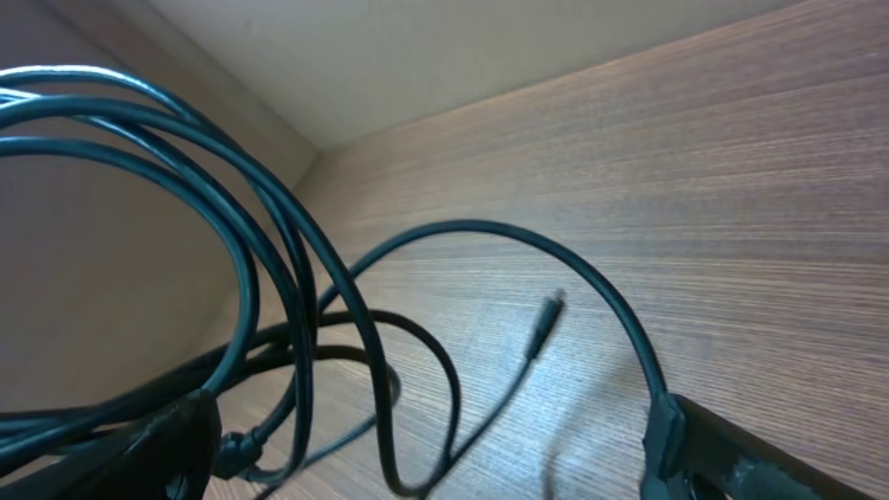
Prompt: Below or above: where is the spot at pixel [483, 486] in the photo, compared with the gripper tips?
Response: The spot at pixel [483, 486] appears below the gripper tips in the photo.

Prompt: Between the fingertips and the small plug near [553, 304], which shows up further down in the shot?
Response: In the shot, the fingertips appear further down.

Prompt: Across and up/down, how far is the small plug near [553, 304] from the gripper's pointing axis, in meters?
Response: Go 0.081 meters right and 0.102 meters down.

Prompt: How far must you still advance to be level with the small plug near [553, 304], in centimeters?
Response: 21.0 centimeters.

